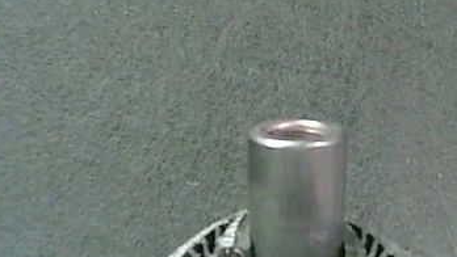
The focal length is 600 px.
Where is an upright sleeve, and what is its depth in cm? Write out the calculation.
Position in the image: (296, 181)
Edge pixels: (247, 218), (343, 218)
Span in the image = 343 − 247 = 96 px
Physical span ≈ 2.0 cm
Depth = focal length × physical span ÷ span in the image = 600 × 2.0 ÷ 96 = 12.5 cm
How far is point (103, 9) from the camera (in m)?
0.21
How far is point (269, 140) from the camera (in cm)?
11.5
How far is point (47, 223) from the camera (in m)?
0.18
